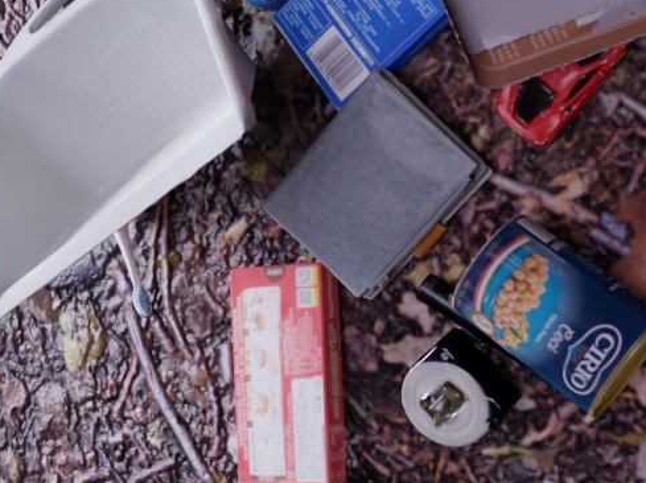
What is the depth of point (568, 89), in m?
0.730
